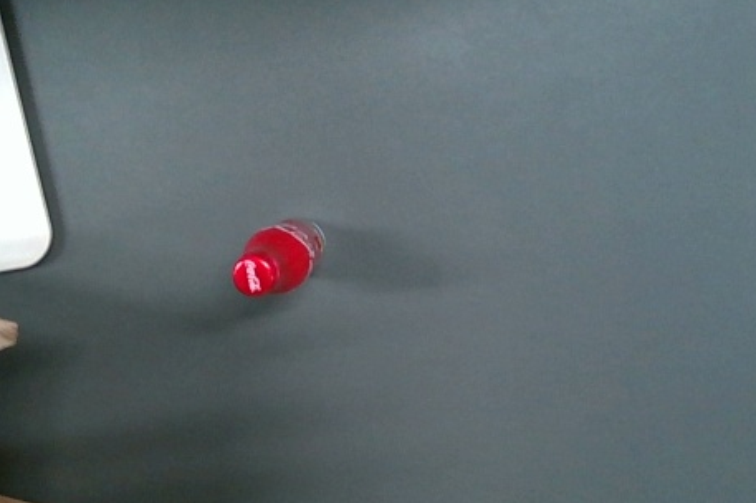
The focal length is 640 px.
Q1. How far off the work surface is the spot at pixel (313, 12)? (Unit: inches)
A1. 0.0 in

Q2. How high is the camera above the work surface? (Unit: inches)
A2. 23.3 in

